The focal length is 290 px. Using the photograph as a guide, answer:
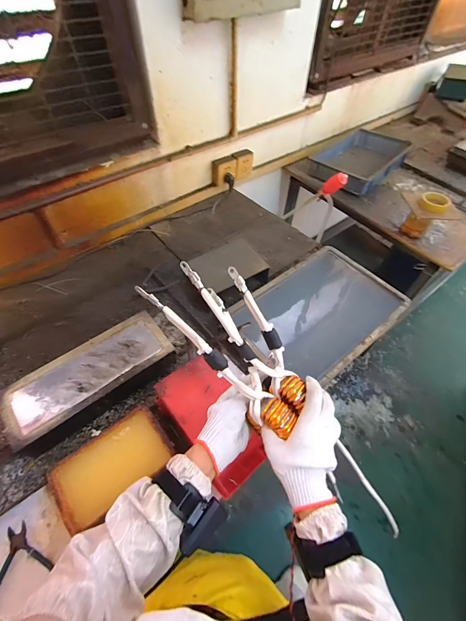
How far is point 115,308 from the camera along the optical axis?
32.54 inches

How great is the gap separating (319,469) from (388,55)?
1.922 m

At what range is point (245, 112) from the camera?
41.02 inches

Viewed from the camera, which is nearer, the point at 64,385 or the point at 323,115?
the point at 64,385

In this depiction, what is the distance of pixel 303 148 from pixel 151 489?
1.469 metres

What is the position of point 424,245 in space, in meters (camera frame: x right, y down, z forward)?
(0.701, -0.239, 1.058)

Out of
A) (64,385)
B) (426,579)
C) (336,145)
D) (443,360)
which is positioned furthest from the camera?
(443,360)

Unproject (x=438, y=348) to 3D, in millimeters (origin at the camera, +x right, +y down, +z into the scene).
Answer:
(1290, 237, 1819)

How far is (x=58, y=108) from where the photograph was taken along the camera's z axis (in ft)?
2.392

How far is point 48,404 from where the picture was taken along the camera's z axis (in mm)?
582

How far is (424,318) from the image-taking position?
1942 millimetres

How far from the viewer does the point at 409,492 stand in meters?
1.326

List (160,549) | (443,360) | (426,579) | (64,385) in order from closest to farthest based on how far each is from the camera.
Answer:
(160,549) → (64,385) → (426,579) → (443,360)

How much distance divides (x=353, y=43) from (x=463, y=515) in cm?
201.0

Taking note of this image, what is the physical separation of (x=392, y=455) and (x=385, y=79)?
1870 mm

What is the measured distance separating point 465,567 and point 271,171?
1.785 meters

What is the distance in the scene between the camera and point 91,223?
96.2 centimetres

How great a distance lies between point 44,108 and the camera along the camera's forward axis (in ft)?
2.334

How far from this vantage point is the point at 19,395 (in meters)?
0.584

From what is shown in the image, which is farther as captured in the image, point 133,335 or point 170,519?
point 133,335

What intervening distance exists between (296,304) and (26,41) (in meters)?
1.108

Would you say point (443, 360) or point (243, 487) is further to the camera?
point (443, 360)

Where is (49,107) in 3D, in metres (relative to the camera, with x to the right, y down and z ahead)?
(-0.454, -0.503, 0.718)
